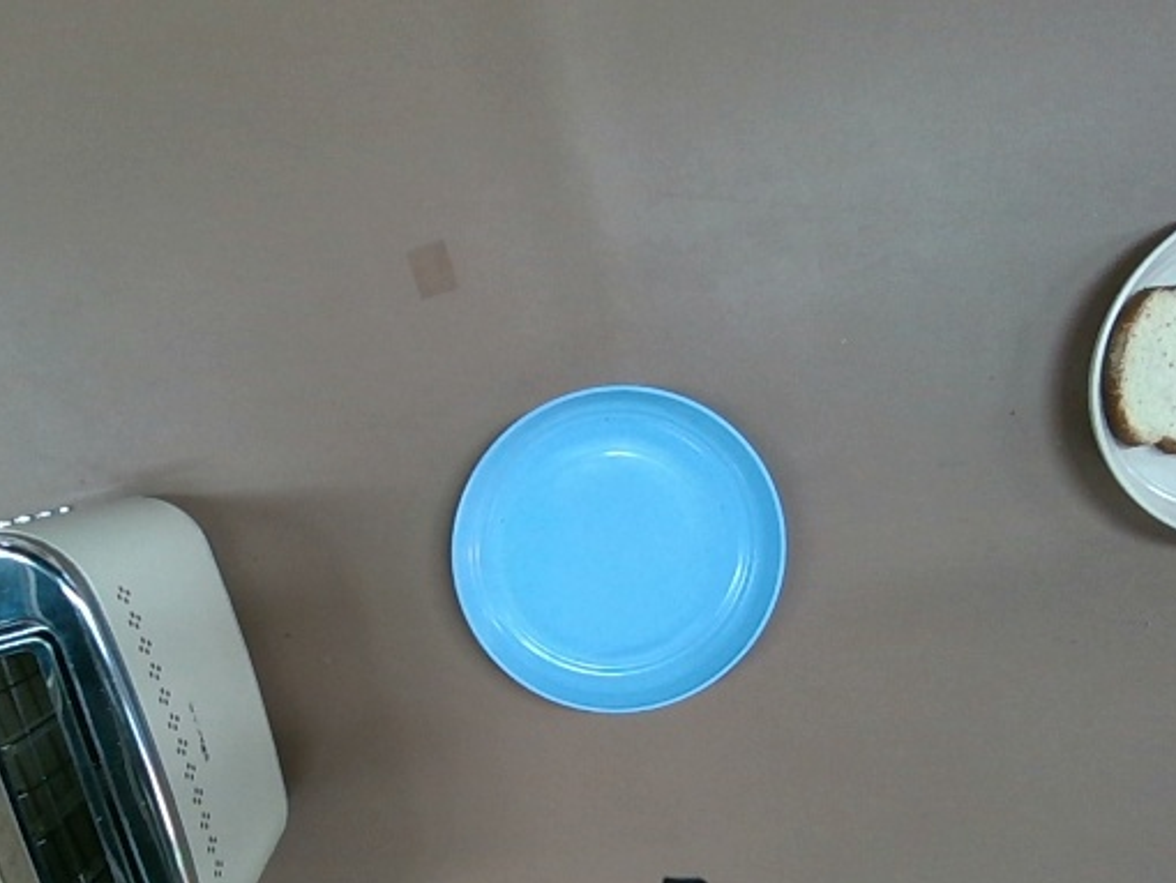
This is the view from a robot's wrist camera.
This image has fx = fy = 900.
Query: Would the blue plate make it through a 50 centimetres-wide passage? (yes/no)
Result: yes
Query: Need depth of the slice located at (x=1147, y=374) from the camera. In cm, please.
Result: 51.4 centimetres
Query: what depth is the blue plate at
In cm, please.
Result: 55.0 centimetres
